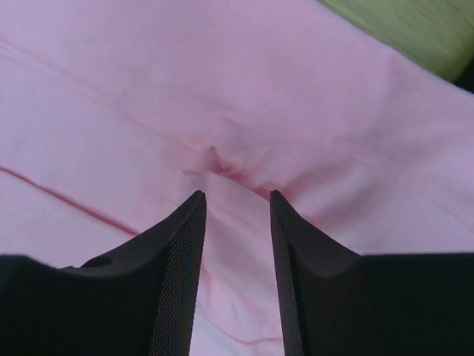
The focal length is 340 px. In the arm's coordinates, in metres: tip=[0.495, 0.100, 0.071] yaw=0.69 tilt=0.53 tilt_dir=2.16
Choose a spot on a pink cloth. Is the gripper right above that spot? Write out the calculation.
Pink cloth: at (146, 76)
Spot straight below the gripper: (235, 167)
Gap right in the picture: about -0.043 m
Gap up in the picture: about 0.050 m
Picture right, in the arm's axes = (cos(yaw), sin(yaw)) = (cos(0.69), sin(0.69)) = (0.771, 0.637)
Picture up, in the arm's axes = (-sin(yaw), cos(yaw)) = (-0.637, 0.771)
Move = gap right * picture right + gap up * picture up = -0.043 * (0.771, 0.637) + 0.050 * (-0.637, 0.771) = (-0.065, 0.011) m
Goal = tip + move = (0.495, 0.100) + (-0.065, 0.011) = (0.430, 0.111) m
Length of the move = sqrt((-0.065)^2 + 0.011^2) = 0.066 m
Lined up (within 0.02 m)? 0.066 >= 0.02, so no
